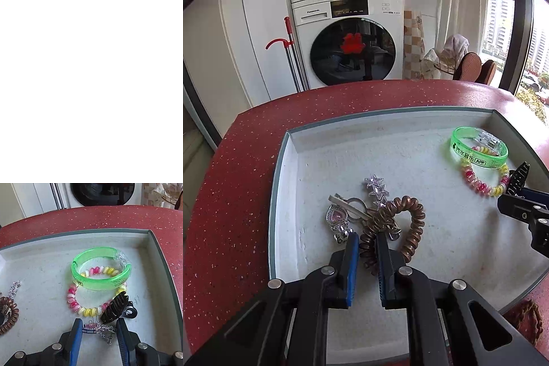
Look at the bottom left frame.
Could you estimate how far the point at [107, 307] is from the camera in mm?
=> About 125 mm
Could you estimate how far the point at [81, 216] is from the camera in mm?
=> About 293 mm
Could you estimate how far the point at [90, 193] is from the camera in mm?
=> About 890 mm
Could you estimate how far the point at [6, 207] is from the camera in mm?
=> About 678 mm
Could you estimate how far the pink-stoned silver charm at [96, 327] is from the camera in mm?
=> About 121 mm
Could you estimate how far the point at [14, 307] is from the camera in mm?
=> About 141 mm
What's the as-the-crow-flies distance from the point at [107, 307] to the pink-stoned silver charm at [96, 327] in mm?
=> About 25 mm
